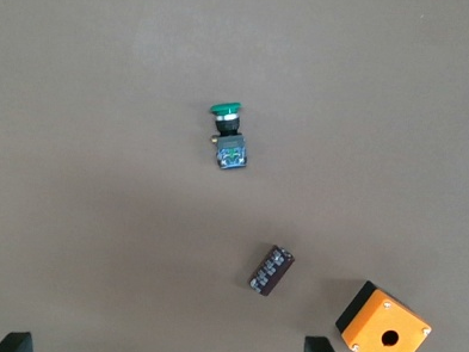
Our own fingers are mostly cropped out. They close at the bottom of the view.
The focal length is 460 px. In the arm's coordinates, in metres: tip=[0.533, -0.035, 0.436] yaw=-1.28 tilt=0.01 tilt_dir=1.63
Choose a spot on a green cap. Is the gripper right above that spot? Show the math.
Green cap: pixel (226, 109)
Where the gripper would land: (195, 186)
Error right in the picture ≈ 0.039 m
Error up in the picture ≈ 0.099 m
Picture right, in the arm's axes = (cos(yaw), sin(yaw)) = (cos(-1.28), sin(-1.28)) = (0.287, -0.958)
Picture up, in the arm's axes = (-sin(yaw), cos(yaw)) = (0.958, 0.287)
Move = error right × picture right + error up × picture up = 0.039 × (0.287, -0.958) + 0.099 × (0.958, 0.287) = (0.106, -0.009) m
Target = tip + move = (0.533, -0.035) + (0.106, -0.009) = (0.639, -0.044) m
Length of the move = √(0.106² + (-0.009)²) = 0.106 m
Lined up (within 0.02 m)? 0.106 ≥ 0.02, so no
